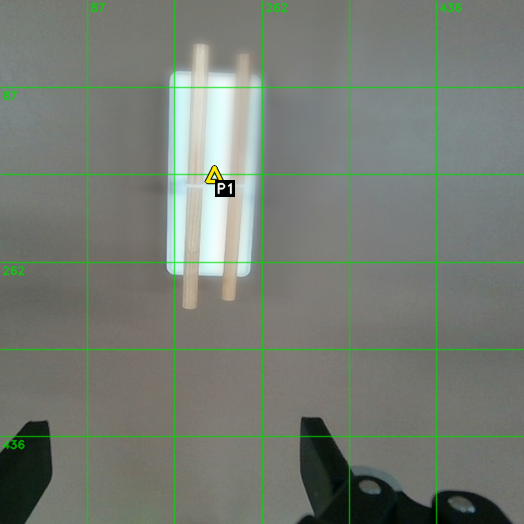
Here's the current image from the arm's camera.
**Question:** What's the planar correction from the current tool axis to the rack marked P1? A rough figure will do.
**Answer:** Right: 1 in and up: 5 in.

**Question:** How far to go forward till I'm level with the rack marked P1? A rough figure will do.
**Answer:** 13 in.

